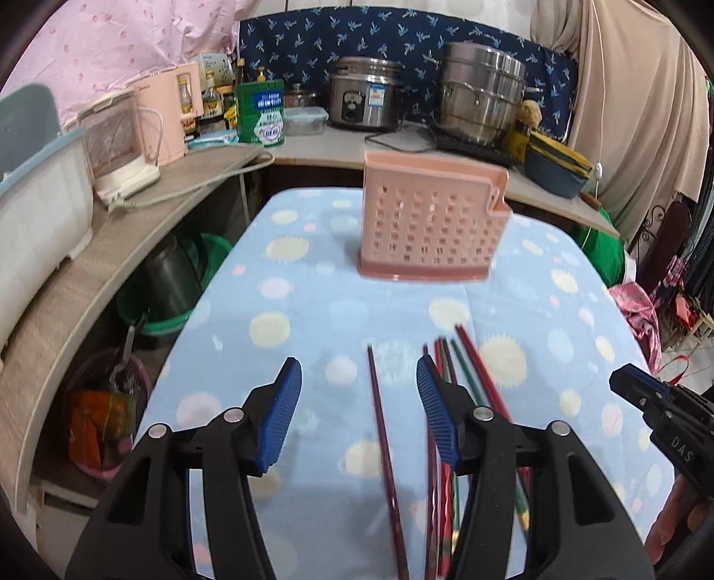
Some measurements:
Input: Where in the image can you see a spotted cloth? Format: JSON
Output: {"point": [290, 285]}
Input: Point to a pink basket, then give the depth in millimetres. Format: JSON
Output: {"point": [428, 222], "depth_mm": 292}
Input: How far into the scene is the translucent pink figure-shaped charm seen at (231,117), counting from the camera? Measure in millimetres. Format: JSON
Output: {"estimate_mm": null}
